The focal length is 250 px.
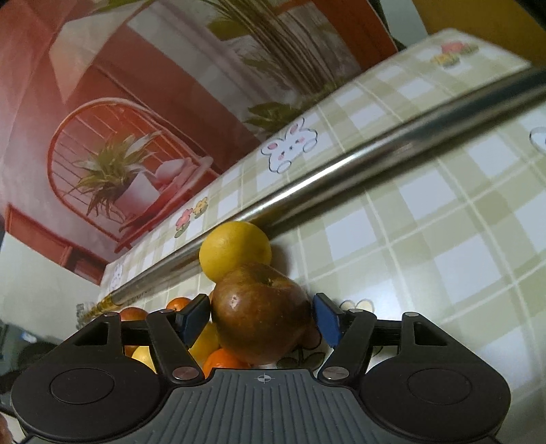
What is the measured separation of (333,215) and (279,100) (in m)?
0.383

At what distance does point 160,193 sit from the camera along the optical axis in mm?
612

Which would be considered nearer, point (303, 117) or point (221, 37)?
point (303, 117)

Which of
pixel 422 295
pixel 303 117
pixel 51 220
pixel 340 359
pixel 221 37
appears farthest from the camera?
pixel 51 220

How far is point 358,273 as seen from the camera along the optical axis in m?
0.159

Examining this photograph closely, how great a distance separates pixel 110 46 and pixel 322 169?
482mm

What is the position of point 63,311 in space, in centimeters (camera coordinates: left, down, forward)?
(113.6, 41.7, 108.7)

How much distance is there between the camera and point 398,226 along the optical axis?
0.153 meters

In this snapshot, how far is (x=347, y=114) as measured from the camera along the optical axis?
0.246 m

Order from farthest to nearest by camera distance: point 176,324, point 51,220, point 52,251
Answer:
point 52,251, point 51,220, point 176,324

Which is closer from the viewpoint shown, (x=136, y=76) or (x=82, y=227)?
(x=136, y=76)

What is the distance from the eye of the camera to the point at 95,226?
2.145 ft

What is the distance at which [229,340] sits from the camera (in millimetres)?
127

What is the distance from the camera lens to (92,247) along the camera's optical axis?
28.00 inches

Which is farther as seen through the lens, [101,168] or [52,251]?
[52,251]

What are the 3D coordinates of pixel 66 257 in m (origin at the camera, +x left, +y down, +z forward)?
(0.699, 0.065, 0.717)

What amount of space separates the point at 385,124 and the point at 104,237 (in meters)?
0.791

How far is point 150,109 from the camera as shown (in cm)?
44.7

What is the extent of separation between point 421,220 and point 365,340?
0.360 feet

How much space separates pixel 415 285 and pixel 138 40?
1.804 ft

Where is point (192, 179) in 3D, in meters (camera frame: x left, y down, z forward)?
(0.168, -0.145, 0.595)

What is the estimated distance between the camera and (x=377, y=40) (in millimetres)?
356

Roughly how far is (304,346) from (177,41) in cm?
51.2
